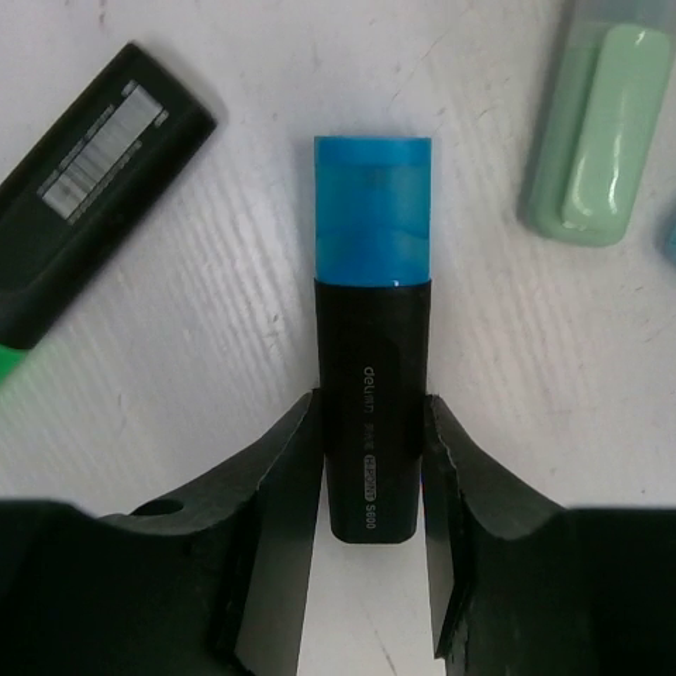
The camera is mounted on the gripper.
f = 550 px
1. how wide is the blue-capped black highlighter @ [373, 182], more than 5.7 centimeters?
No.
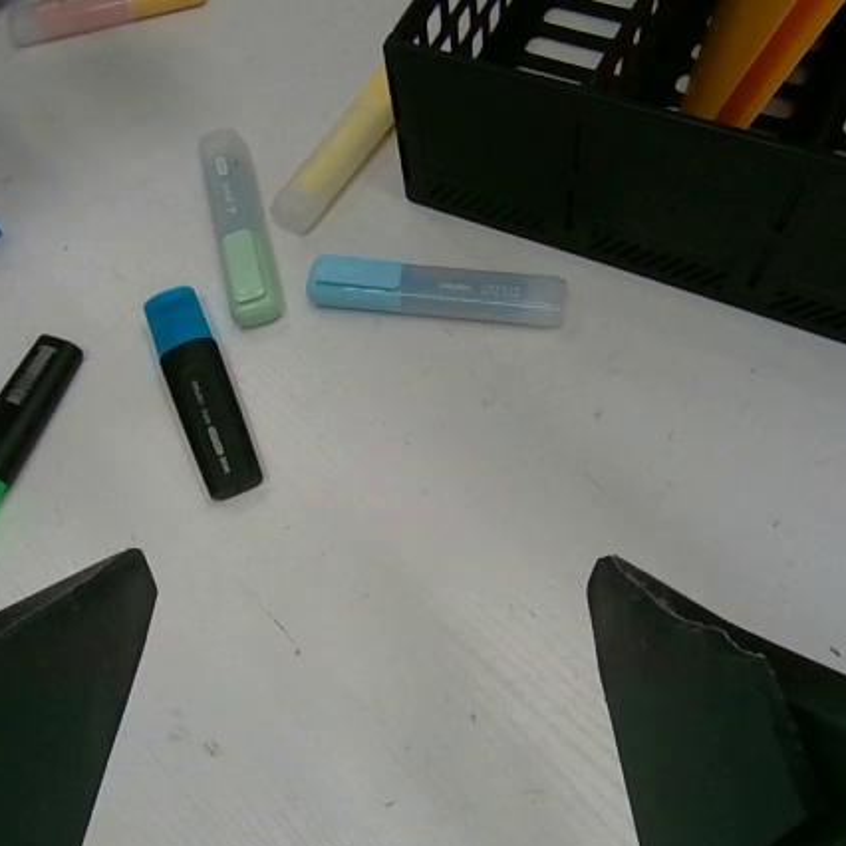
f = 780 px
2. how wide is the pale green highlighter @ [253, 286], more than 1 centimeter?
Yes.
